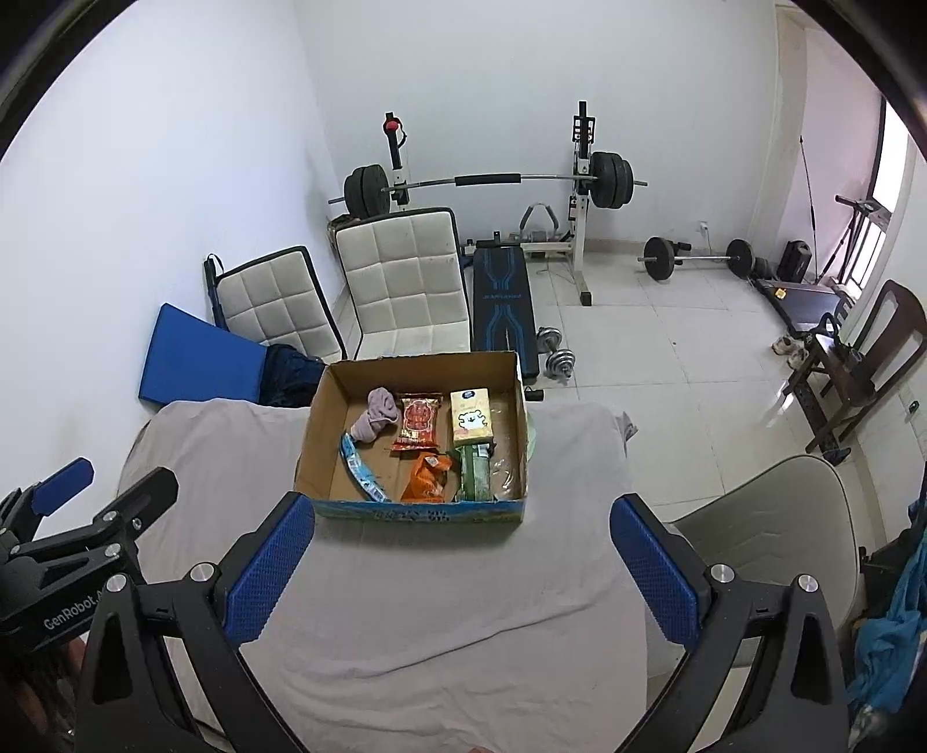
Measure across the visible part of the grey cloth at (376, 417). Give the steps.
True size: about 9.1 cm
Edges: (364, 442), (390, 393)
Size in the image = sqrt((390 - 364)^2 + (442 - 393)^2) = 55 px
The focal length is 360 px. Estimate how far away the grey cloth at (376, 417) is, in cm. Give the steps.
Depth = focal length * true size / size in the image = 360 * 9.1 / 55 = 59.6 cm
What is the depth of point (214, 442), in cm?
60.4
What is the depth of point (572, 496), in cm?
49.0
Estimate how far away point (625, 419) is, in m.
0.579
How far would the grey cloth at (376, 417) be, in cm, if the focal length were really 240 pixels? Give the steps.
Depth = focal length * true size / size in the image = 240 * 9.1 / 55 = 39.7 cm
